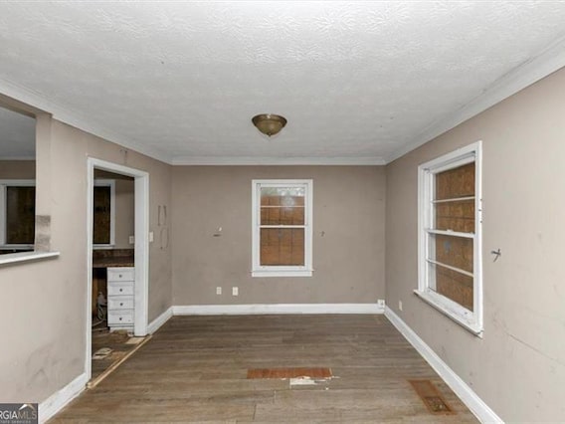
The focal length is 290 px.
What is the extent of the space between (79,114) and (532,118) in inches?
129

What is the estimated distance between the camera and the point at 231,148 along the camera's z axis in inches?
149

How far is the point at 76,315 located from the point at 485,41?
344 centimetres

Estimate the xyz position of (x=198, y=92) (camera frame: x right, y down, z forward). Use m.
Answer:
(-0.57, -0.82, 2.03)

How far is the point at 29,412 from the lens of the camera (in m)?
2.10

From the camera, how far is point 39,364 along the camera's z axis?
2.19m

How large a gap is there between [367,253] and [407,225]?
40.2 inches

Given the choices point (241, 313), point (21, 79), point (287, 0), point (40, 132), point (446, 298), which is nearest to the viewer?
point (287, 0)

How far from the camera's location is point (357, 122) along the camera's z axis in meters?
2.68

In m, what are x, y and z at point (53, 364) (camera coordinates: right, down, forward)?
(-1.75, 1.17, 2.32)

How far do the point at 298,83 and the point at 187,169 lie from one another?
309 cm

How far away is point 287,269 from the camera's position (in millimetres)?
4504

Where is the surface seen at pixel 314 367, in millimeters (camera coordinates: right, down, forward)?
(323, 1533, 2872)

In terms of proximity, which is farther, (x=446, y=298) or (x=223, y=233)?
(x=223, y=233)

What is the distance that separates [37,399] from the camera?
2.17m

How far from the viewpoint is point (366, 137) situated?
10.5ft

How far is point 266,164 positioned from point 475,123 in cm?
285

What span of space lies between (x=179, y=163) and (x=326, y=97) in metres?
3.07

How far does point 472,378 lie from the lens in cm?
220

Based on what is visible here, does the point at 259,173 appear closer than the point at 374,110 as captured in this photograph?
No

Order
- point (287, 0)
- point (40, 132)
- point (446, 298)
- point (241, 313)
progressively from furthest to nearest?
point (241, 313)
point (446, 298)
point (40, 132)
point (287, 0)

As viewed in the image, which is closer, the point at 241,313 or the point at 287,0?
the point at 287,0

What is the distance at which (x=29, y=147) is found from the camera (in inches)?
152
